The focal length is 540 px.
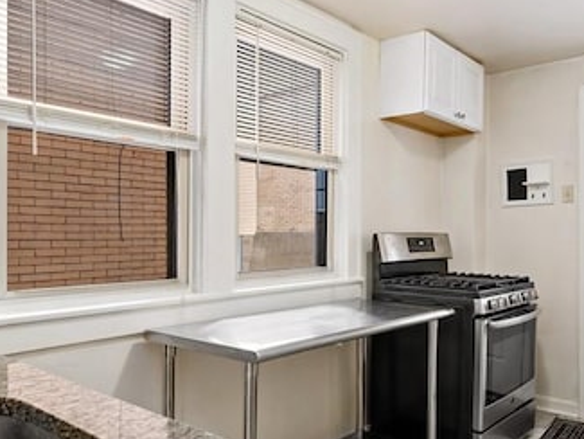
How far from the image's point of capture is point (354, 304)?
283cm

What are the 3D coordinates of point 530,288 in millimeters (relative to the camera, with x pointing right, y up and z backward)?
(1433, -414, -3081)

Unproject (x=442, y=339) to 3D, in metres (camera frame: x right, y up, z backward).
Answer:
(0.79, -0.63, -2.73)

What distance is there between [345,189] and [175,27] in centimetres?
123

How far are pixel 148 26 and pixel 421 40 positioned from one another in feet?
5.10

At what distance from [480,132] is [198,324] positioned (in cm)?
242

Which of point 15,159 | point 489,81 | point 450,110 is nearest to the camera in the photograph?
point 15,159

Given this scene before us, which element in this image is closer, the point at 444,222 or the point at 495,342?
the point at 495,342

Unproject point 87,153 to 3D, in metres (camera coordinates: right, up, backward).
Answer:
(-0.75, 0.24, -2.15)

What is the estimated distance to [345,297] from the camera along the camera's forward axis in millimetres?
3068

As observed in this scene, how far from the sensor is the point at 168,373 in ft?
7.16

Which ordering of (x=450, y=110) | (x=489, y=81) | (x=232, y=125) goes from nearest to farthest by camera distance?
(x=232, y=125) → (x=450, y=110) → (x=489, y=81)

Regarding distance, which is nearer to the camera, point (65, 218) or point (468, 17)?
point (65, 218)

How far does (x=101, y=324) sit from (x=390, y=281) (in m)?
1.70

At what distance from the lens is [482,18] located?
2.94m

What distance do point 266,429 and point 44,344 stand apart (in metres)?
1.13

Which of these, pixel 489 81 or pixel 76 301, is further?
pixel 489 81

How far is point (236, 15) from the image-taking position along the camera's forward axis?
2567 mm

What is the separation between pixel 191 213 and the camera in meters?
2.40

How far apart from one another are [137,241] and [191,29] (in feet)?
3.06

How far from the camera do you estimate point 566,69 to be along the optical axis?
3516mm

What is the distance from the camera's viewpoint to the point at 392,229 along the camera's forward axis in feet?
11.1

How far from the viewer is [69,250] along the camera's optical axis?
2093mm
